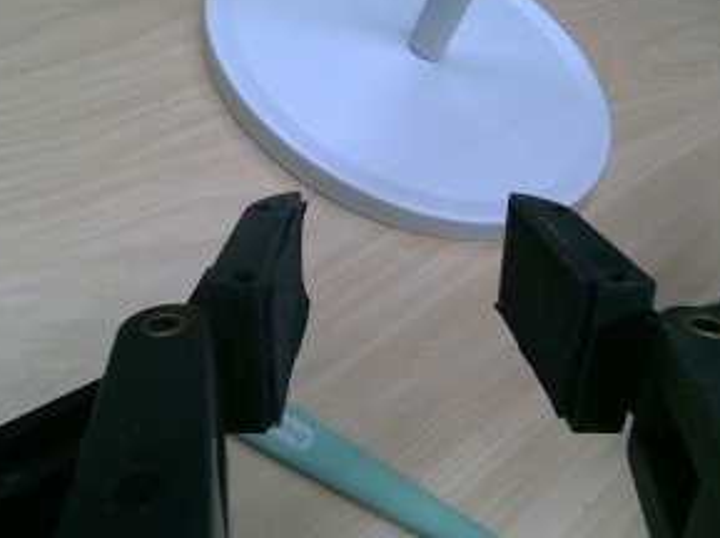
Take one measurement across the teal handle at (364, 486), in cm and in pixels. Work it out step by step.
True size ≈ 1.2 cm
Edge pixels: (357, 500), (379, 461)
Apparent size = sqrt((379 - 357)^2 + (500 - 461)^2) = 45 px
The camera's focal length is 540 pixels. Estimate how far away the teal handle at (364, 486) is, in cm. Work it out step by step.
Depth = focal length * true size / apparent size = 540 * 1.2 / 45 = 14.4 cm
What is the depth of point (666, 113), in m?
0.330
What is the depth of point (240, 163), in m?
0.208
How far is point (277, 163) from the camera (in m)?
0.212
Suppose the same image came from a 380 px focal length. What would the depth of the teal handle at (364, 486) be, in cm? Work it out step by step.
Depth = focal length * true size / apparent size = 380 * 1.2 / 45 = 10.1 cm
